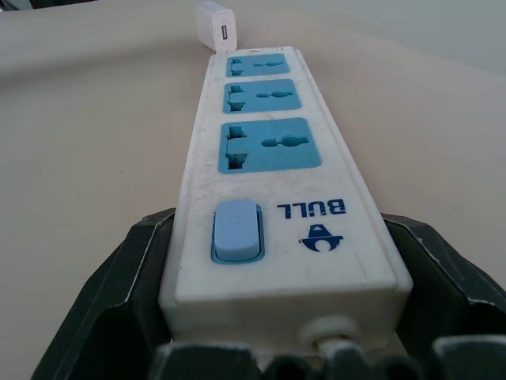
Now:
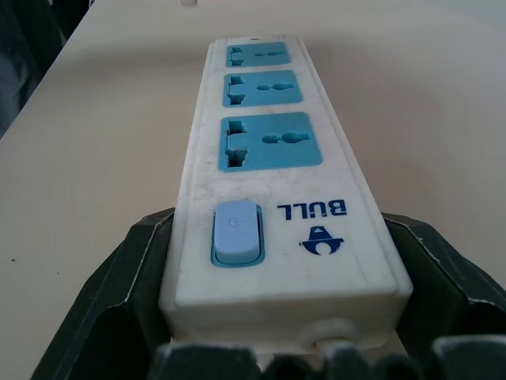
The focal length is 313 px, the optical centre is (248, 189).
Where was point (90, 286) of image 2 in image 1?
on the gripper
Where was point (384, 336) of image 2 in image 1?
on the gripper
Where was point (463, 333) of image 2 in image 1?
on the gripper
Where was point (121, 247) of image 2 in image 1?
on the gripper
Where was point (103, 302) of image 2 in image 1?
on the gripper
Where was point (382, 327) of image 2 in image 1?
on the gripper
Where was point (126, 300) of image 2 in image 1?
on the gripper
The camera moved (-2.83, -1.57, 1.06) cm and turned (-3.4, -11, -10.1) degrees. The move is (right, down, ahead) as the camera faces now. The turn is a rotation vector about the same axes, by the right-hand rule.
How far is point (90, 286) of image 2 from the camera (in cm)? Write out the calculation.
Same point in image 1: it moves with the camera, so can't triangulate
Depth ≈ 6.1 cm
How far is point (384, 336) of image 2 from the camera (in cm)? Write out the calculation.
Same point in image 1: it moves with the camera, so can't triangulate
Depth ≈ 7.4 cm
